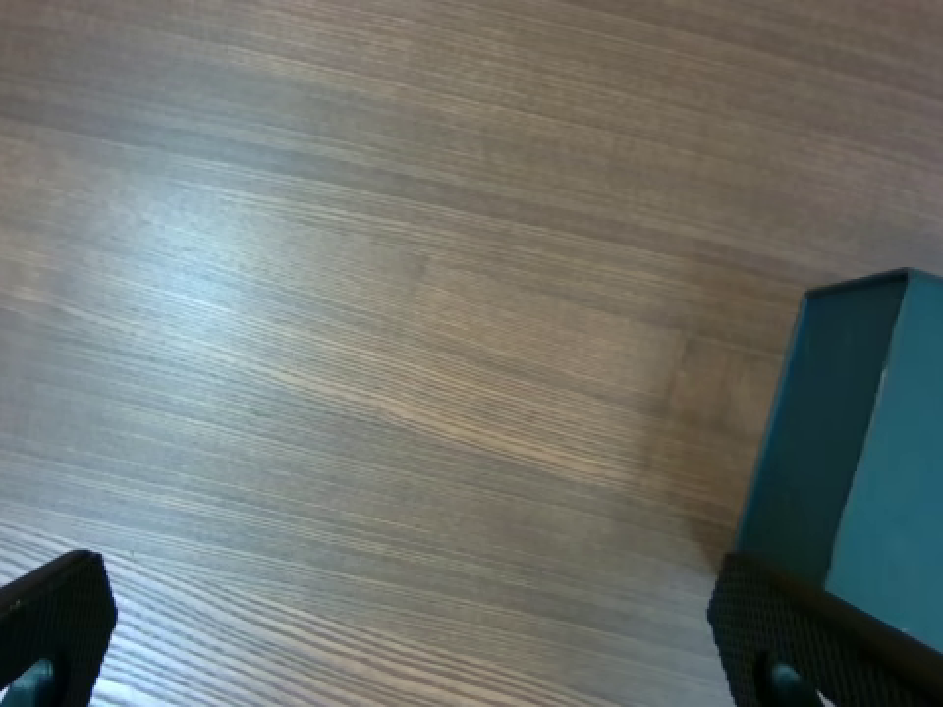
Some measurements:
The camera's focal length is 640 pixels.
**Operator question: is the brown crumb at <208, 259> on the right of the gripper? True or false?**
not in frame

